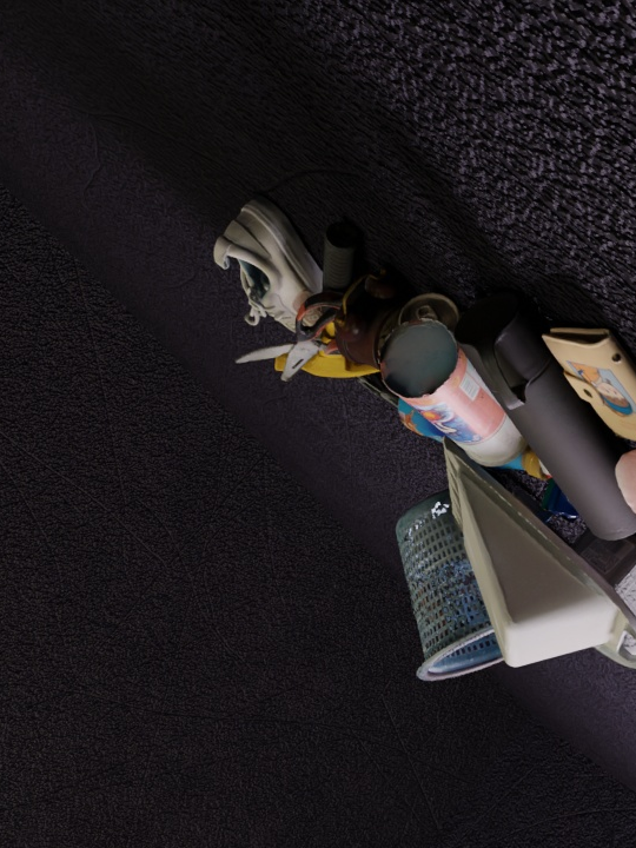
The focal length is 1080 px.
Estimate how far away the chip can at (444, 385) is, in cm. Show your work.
Edges: (399, 326), (495, 467)
True size parallel to the image plane ≈ 15.0 cm
Size in the image = √((495 − 399)² + (467 − 326)²) = 171 px
Depth = focal length × true size / size in the image = 1080 × 15.0 / 171 = 94.7 cm
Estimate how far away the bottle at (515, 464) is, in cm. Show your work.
Edges: (399, 415), (548, 473)
True size parallel to the image plane ≈ 16.5 cm
Size in the image = √((548 − 399)² + (473 − 415)²) = 160 px
Depth = focal length × true size / size in the image = 1080 × 16.5 / 160 = 111.4 cm
